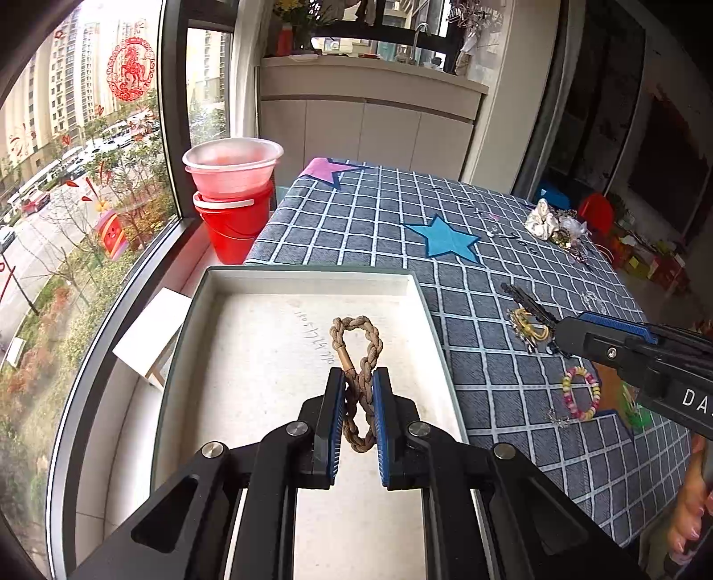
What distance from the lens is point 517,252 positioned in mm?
402

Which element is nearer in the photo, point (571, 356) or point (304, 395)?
point (304, 395)

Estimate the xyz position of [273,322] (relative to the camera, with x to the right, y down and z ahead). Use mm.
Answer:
(-80, 16, 245)

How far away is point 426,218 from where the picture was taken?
0.42 m

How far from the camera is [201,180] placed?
0.79 m

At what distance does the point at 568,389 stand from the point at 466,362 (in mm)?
129

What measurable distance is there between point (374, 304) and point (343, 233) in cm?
13.6

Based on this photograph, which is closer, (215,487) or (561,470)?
(215,487)

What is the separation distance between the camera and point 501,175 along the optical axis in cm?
120.5

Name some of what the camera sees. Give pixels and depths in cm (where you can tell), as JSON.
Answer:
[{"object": "white-lined open box", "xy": [250, 357], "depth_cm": 21.8}, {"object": "brown braided bracelet", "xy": [357, 339]}]

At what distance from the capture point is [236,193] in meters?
0.86

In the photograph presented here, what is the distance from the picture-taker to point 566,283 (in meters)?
0.37

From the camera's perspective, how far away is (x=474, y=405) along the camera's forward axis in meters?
0.21

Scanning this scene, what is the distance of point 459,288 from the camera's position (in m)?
0.32

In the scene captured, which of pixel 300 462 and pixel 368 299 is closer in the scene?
pixel 300 462

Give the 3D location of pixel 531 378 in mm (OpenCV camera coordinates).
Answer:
(176, 75, 235)

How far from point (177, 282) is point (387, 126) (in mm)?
1219

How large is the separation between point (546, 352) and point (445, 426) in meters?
0.17
